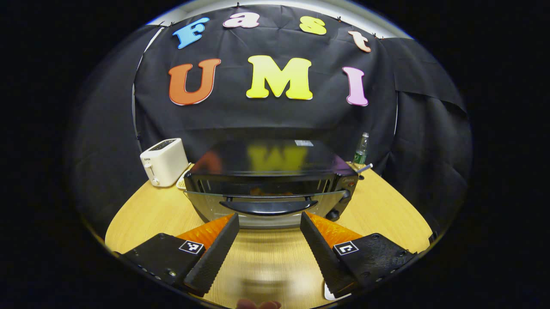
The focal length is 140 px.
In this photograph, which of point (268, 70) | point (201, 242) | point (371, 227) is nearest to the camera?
point (201, 242)

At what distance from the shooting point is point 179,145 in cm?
47.5

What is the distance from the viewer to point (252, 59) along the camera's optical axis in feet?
1.66

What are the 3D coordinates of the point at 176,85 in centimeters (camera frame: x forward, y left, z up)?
(47.4, 50.3, 42.3)

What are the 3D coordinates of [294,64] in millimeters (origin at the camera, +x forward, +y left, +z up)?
(542, -103, 541)

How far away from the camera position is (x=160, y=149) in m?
0.36

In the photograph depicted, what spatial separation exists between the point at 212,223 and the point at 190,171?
139 millimetres

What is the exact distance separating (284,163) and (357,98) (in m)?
0.68

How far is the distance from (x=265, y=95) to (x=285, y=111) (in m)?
0.13

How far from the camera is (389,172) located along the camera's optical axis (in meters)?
0.74

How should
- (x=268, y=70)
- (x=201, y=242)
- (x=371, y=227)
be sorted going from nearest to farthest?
(x=201, y=242) → (x=371, y=227) → (x=268, y=70)

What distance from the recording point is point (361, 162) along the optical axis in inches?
19.92

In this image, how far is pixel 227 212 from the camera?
0.581 feet

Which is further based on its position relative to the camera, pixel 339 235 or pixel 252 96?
pixel 252 96

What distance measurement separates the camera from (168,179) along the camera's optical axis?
0.38 metres

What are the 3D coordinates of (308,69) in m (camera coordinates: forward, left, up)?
(0.554, -0.178, 0.520)

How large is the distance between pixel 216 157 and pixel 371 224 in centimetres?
44.7

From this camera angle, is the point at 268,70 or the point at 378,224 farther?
the point at 268,70

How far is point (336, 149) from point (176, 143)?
2.587ft

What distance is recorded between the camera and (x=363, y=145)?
491mm

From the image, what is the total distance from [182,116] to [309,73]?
2.270 feet

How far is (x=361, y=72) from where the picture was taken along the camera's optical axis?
1.719ft

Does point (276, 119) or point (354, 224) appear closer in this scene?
point (354, 224)
